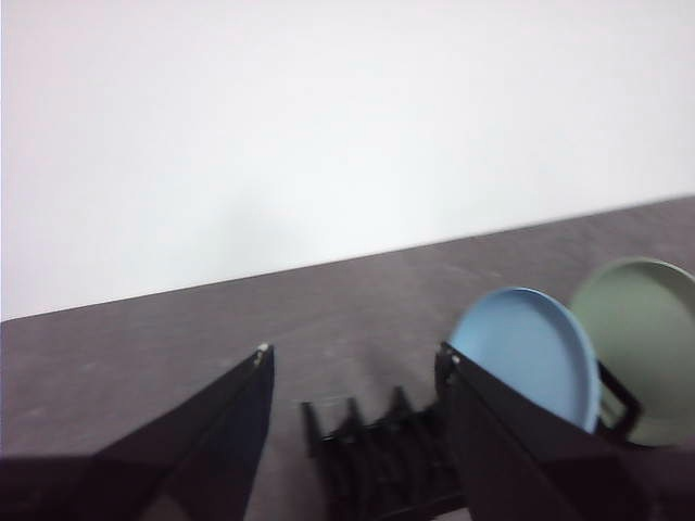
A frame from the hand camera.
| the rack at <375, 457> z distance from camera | 54.2 cm. |
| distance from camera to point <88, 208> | 73.9 cm. |
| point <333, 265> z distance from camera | 89.6 cm. |
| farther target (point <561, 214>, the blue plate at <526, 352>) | Point <561, 214>. |
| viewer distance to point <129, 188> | 74.2 cm. |
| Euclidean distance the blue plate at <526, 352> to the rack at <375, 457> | 20.0 cm. |
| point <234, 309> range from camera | 79.5 cm. |
